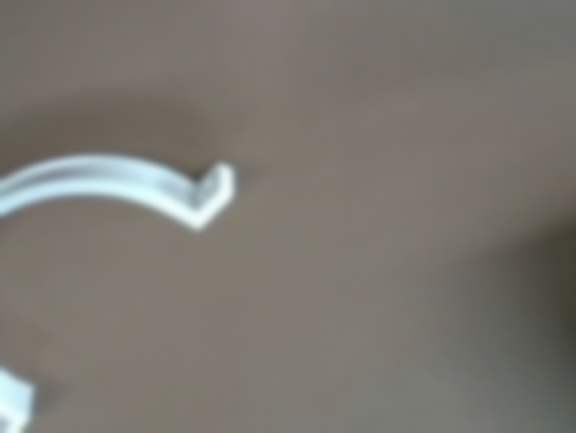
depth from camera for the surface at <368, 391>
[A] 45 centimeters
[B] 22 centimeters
[A]
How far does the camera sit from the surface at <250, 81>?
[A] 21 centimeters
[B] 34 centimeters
[B]
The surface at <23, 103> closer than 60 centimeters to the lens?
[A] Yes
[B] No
[A]
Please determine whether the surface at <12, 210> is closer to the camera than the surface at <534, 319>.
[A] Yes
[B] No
[A]
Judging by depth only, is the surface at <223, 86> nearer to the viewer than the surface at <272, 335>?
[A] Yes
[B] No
[A]
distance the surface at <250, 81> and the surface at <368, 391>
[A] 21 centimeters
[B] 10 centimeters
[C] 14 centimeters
[A]
